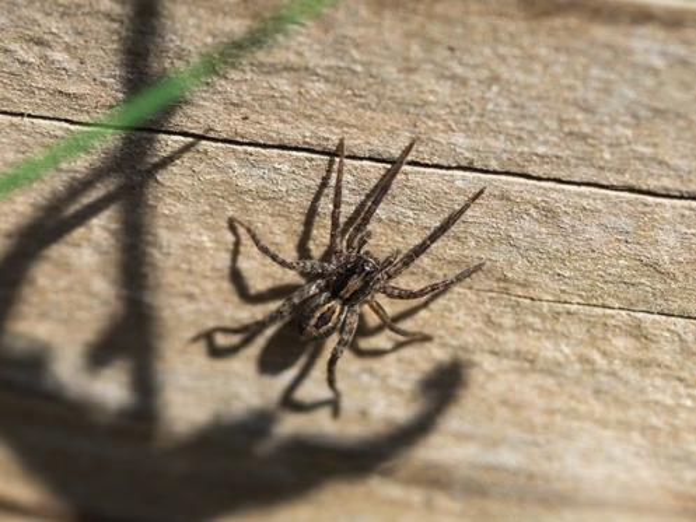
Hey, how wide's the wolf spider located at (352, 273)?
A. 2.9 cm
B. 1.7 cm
A. 2.9 cm
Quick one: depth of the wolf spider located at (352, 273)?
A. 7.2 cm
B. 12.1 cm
B. 12.1 cm
